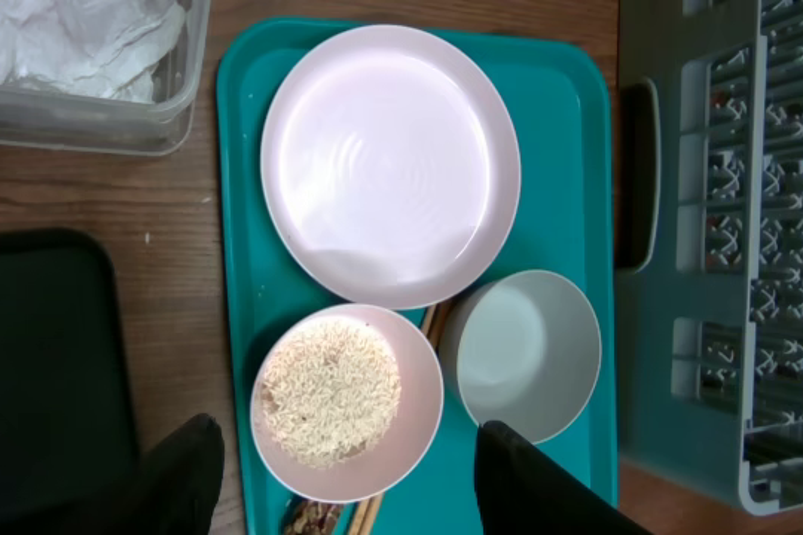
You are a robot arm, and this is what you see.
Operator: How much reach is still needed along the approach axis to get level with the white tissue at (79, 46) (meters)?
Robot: Roughly 0.198m.
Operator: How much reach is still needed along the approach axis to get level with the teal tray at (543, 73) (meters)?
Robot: Roughly 0.336m.
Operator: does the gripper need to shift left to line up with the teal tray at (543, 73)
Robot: No.
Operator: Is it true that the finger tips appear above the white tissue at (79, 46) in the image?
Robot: No.
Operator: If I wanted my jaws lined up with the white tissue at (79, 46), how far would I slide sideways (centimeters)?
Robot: 13.8cm left.
